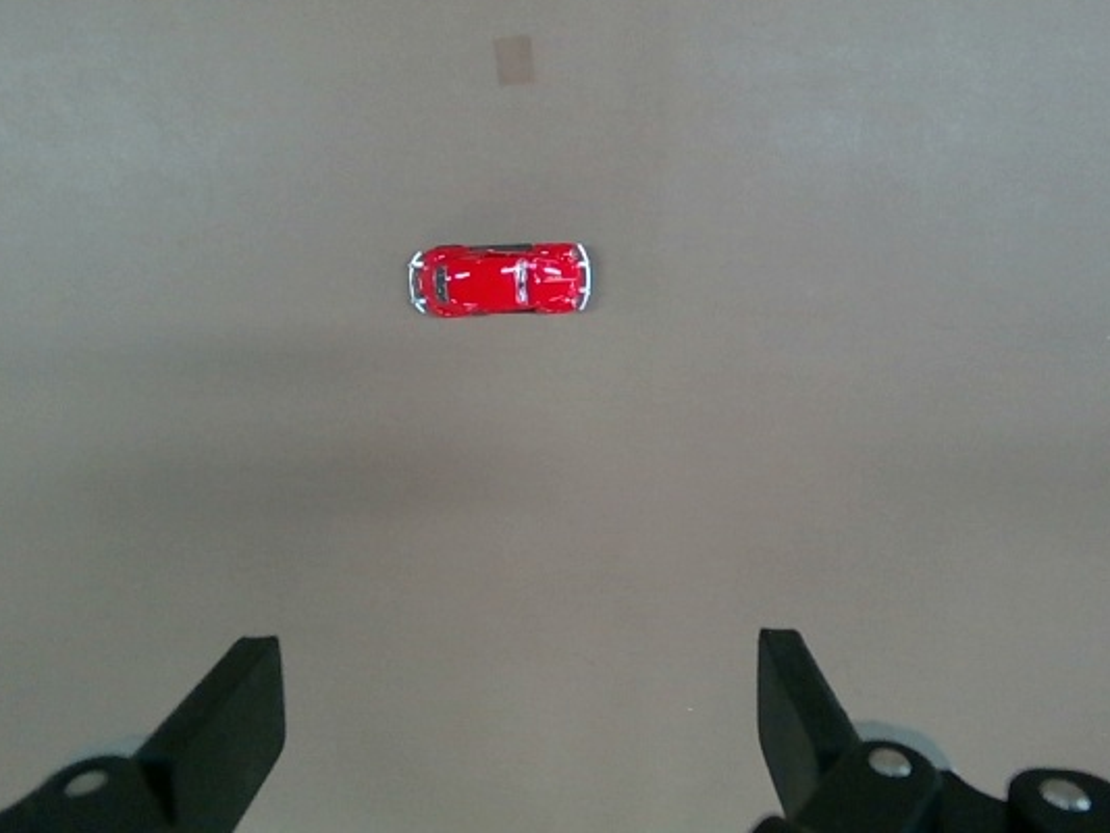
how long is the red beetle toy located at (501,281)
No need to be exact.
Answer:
~12 cm
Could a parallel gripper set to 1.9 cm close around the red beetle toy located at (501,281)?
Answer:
no
